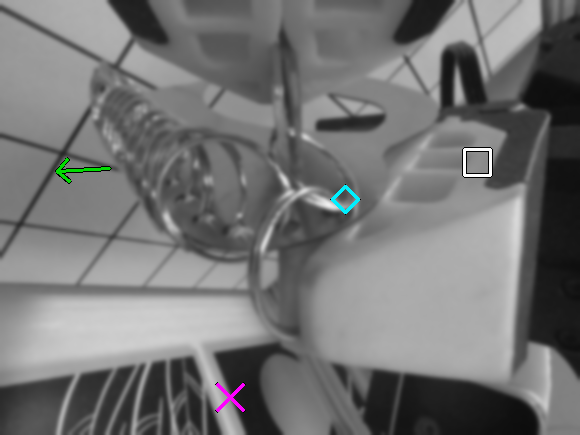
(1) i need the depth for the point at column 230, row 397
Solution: The depth is 22.1 inches.
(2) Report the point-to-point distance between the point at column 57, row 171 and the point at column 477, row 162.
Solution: The distance is about 15.3 inches.
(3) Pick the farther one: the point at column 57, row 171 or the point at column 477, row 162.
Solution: The point at column 57, row 171 is the more distant one.
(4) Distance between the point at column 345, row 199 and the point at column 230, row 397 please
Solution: The distance is about 23.0 inches.
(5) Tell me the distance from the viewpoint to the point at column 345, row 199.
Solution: I'd say 2.6 inches.
